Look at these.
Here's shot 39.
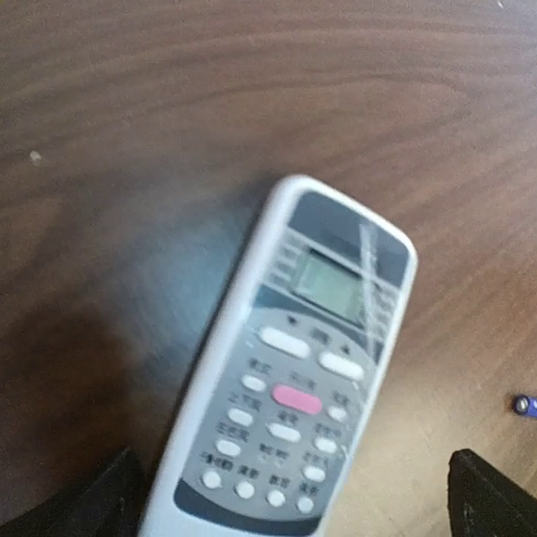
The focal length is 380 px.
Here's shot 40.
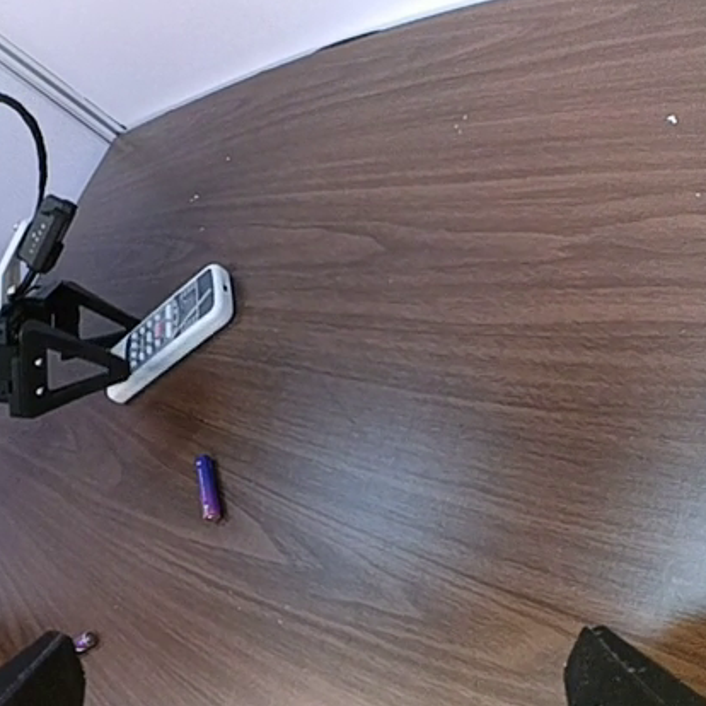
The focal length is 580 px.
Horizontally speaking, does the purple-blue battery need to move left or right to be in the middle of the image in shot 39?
left
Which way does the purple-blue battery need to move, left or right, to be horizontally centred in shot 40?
right
